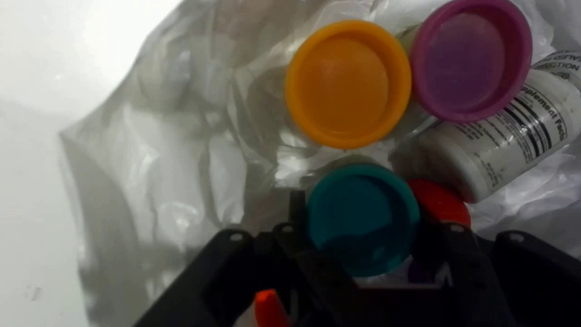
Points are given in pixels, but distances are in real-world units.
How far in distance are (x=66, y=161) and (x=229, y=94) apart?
97 mm

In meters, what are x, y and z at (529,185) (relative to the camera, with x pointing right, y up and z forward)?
(0.152, -0.013, 0.214)

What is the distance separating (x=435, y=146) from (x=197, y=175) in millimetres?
128

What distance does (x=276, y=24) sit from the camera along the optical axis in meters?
0.170

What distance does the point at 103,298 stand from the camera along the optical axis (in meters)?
0.207

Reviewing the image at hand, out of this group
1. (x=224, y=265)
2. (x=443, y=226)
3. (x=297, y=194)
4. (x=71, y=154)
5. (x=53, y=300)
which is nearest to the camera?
(x=224, y=265)

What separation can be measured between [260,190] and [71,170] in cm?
10.4

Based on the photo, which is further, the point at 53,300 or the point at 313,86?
the point at 53,300

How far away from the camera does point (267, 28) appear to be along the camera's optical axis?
0.170 metres

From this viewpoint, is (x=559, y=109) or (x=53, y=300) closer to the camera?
(x=559, y=109)

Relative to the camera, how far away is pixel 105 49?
0.168 m

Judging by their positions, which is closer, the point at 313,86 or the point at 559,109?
the point at 313,86

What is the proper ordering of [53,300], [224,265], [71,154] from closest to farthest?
[224,265] < [71,154] < [53,300]

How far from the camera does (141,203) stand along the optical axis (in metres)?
0.189

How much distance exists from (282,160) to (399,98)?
8.1 cm

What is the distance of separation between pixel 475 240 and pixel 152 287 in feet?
0.600

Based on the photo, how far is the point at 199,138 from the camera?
0.597 ft

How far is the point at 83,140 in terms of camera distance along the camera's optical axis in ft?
0.587

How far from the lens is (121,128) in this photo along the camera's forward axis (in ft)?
0.588

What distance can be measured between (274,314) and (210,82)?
11.8 cm

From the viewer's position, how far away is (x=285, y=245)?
114 mm

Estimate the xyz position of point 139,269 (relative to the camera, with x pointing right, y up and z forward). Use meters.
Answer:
(-0.093, -0.064, 0.204)

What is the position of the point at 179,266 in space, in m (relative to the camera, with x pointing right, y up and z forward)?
(-0.068, -0.061, 0.201)
